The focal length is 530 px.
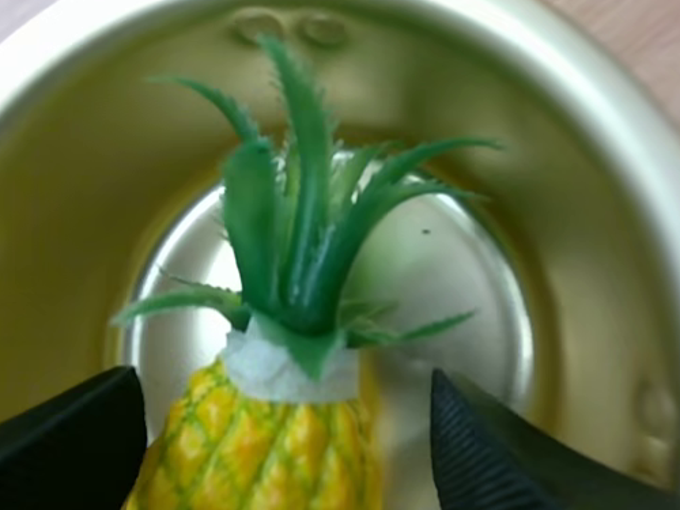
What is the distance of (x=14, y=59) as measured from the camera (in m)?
0.107

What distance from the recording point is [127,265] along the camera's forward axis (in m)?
0.171

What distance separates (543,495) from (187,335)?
0.131 m

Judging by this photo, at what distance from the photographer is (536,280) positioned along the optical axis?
0.150 m

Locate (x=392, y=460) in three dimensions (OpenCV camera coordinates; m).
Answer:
(0.016, 0.061, 0.158)

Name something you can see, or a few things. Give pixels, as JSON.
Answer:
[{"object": "pineapple", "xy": [256, 472]}]

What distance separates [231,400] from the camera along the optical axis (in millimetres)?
102

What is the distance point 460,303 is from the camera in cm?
15.9

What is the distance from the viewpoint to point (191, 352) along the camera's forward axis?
0.559ft

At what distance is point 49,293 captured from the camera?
14.9 cm

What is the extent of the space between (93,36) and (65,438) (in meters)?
0.079

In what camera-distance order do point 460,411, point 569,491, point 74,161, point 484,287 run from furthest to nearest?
1. point 484,287
2. point 74,161
3. point 460,411
4. point 569,491

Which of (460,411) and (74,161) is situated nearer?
(460,411)

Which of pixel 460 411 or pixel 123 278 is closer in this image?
pixel 460 411

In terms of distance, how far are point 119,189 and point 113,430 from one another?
0.253 feet

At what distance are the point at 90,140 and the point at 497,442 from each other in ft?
0.389

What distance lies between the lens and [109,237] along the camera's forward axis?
0.529 ft

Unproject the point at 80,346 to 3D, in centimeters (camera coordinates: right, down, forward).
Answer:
(-7.9, 2.8, 16.1)
